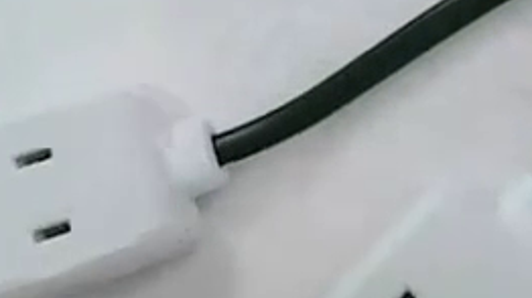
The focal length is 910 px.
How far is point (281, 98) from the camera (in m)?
0.152
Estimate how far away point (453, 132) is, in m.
0.142
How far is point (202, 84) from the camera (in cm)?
15.7
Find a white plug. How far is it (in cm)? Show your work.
Location: (59, 199)
Edges: (21, 120), (71, 287)
Span in pixels = √((71 − 21)² + (287 − 120)²) = 174 px
Actual span ≈ 2.9 cm
Depth = focal length × actual span / span in pixels = 910 × 2.9 / 174 = 15.2 cm
